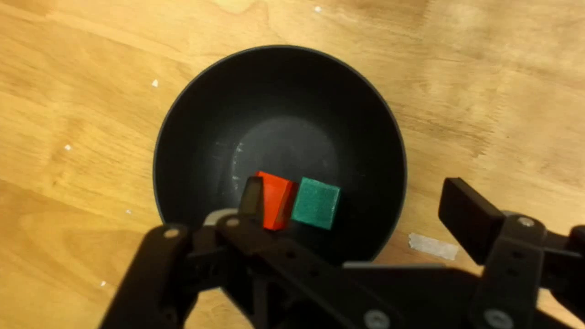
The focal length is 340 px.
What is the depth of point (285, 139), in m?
0.29
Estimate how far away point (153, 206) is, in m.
0.30
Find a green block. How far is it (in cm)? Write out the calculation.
Pixel: (316, 203)
Opposite edges: (310, 225), (322, 182)
Size in pixels = √((322 - 310)² + (225 - 182)²) = 45 px
Real size ≈ 3.5 cm
Depth = focal length · real size / size in pixels = 340 · 3.5 / 45 = 26.4 cm
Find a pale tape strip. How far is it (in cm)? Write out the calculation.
Pixel: (433, 246)
Opposite edges: (408, 240), (457, 254)
Size in pixels = √((457 - 408)² + (254 - 240)²) = 51 px
Real size ≈ 4.0 cm
Depth = focal length · real size / size in pixels = 340 · 4.0 / 51 = 26.7 cm
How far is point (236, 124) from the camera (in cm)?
28.2
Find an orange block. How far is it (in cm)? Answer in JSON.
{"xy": [277, 200], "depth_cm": 25.2}
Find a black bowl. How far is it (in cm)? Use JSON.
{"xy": [284, 87], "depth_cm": 26.5}
